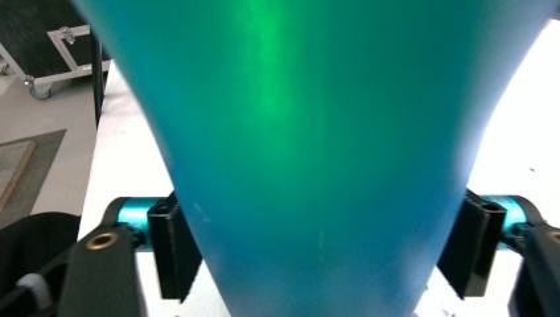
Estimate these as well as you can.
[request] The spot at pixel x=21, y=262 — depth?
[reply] 25.9cm
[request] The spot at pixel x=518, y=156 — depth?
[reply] 19.4cm
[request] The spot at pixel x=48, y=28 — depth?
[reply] 184.8cm
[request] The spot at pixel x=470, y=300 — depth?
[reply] 13.5cm
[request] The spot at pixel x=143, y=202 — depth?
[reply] 7.8cm
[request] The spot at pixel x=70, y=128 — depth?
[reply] 177.8cm
